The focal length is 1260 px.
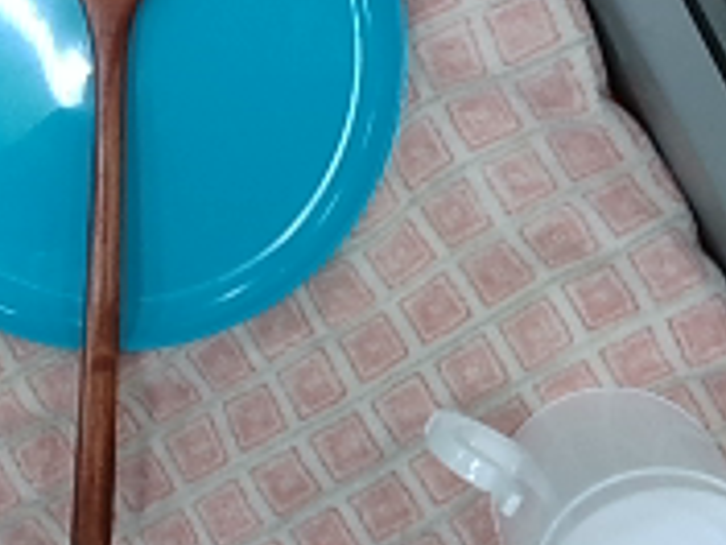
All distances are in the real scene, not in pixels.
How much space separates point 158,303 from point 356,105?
0.085 meters

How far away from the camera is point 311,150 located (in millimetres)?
368

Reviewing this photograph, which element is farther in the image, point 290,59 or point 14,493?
point 14,493

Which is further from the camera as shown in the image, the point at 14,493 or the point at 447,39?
the point at 14,493

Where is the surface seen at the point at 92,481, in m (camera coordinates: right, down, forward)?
(-0.081, 0.063, 0.378)

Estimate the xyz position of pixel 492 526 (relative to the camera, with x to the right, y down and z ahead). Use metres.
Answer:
(0.040, 0.079, 0.394)

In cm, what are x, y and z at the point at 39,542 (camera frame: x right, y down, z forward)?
(-10.4, 8.7, 40.6)

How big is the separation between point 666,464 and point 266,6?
0.167 meters

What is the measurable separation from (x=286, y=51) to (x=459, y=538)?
158 mm

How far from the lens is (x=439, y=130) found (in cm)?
37.6

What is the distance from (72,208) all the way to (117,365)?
0.049 m

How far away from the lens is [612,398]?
383 millimetres

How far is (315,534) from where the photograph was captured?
1.296ft

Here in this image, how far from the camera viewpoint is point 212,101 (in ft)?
1.203

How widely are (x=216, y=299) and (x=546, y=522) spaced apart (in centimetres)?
11.8

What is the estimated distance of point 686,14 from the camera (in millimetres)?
341

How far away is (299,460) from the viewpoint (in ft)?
1.272

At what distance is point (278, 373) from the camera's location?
38.9cm

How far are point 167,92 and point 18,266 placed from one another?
7.0cm

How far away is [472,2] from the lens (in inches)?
14.16
